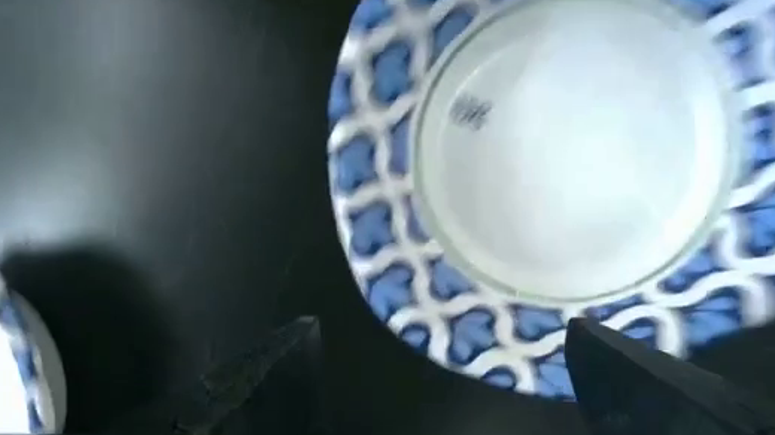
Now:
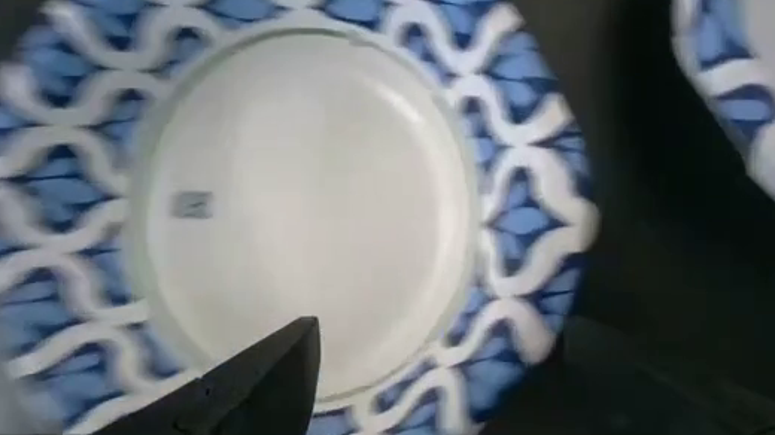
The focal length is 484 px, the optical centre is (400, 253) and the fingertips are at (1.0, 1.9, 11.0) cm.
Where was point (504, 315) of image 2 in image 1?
[734, 284]
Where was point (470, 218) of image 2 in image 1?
[715, 201]
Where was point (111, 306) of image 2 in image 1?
[395, 175]
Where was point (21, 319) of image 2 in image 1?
[345, 167]
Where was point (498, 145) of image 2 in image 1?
out of view
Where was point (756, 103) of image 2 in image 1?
out of view
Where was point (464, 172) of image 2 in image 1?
[723, 160]
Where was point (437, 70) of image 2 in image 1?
[742, 72]
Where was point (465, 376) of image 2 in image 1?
[686, 317]
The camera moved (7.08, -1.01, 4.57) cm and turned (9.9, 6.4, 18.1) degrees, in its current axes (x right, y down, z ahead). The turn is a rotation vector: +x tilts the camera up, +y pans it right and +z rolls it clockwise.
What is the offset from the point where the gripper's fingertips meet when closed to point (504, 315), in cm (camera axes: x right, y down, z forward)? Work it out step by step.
Match in image 1: (734, 284)
Lens distortion: small
Corrected for the turn = (734, 284) rotated by (-9.9, -6.4, -18.1) degrees = (669, 271)
Shift in x = 669 - 504 = 165 px
Pixels from centre = 669 - 400 = 269 px
Depth = (focal length · move right - pixels from centre · move ahead) / shift = (484 · 7.08 - 269 · 4.57) / 165 = (3426.72 - 1229.33) / 165 = 2197.39 / 165 = 13.3 cm
Right of the camera = (x - centre x) · depth / focal length = (504 - 400) · 13.3 / 484 = 2.9 cm
Down from the camera = (y - centre y) · depth / focal length = (315 - 253) · 13.3 / 484 = 1.7 cm
From the fingertips = (right, down, depth) - fingertips = (2.9, 1.7, 13.3) - (1.0, 1.9, 11.0) = (1.9, -0.2, 2.3) cm
Between the fingers? no
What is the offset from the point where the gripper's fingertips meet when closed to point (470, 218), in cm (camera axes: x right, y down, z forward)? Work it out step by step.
Match in image 1: (715, 201)
Lens distortion: small
Corrected for the turn = (715, 201) rotated by (-9.9, -6.4, -18.1) degrees = (623, 204)
Shift in x = 623 - 470 = 153 px
Pixels from centre = 623 - 400 = 223 px
Depth = (focal length · move right - pixels from centre · move ahead) / shift = (484 · 7.08 - 223 · 4.57) / 153 = (3426.72 - 1019.11) / 153 = 2407.61 / 153 = 15.7 cm
Right of the camera = (x - centre x) · depth / focal length = (470 - 400) · 15.7 / 484 = 2.3 cm
Down from the camera = (y - centre y) · depth / focal length = (218 - 253) · 15.7 / 484 = -1.1 cm
From the fingertips = (right, down, depth) - fingertips = (2.3, -1.1, 15.7) - (1.0, 1.9, 11.0) = (1.3, -3.0, 4.7) cm
Between the fingers? no
